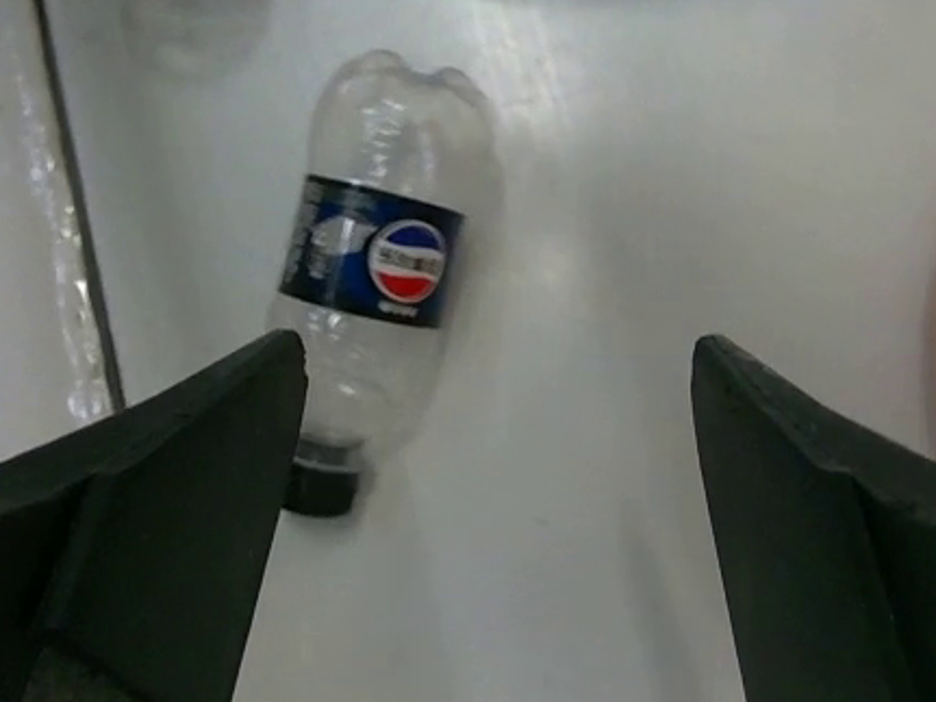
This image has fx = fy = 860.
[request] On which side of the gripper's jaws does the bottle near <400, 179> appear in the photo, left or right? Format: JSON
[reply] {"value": "left"}
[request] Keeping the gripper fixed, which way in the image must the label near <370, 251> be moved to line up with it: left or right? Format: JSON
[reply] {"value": "right"}
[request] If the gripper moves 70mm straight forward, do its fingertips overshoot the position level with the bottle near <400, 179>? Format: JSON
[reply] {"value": false}
